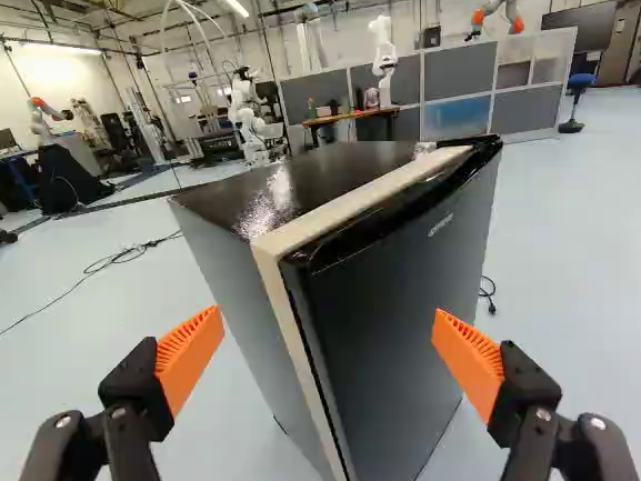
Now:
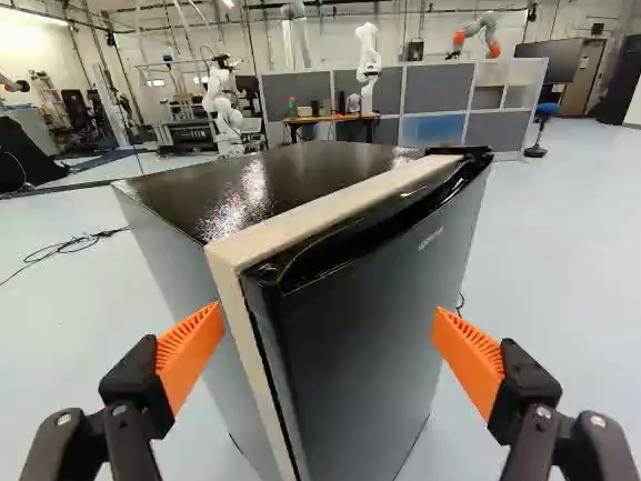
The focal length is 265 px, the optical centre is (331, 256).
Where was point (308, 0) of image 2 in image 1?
out of view
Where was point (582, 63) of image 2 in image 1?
[618, 27]
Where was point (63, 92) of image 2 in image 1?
[102, 117]
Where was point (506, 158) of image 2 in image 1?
[538, 136]
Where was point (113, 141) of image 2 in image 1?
[150, 158]
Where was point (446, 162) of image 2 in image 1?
[454, 154]
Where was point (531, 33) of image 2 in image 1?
[558, 1]
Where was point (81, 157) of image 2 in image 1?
[123, 175]
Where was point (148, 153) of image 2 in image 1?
[182, 167]
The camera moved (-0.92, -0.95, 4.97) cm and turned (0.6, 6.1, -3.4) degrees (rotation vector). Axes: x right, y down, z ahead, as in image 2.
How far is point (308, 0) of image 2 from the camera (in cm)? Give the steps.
Match in image 1: out of view, so can't triangulate
Depth ≈ 604.1 cm
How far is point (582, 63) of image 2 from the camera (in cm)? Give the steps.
Match in image 1: (618, 27)
Lens distortion: too large to triangulate
Depth ≈ 625.4 cm
